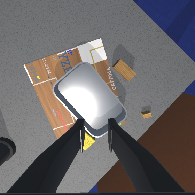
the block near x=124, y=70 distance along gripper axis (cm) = 27
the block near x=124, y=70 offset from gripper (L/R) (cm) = right: 9
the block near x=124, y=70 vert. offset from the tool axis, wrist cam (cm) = up: 6
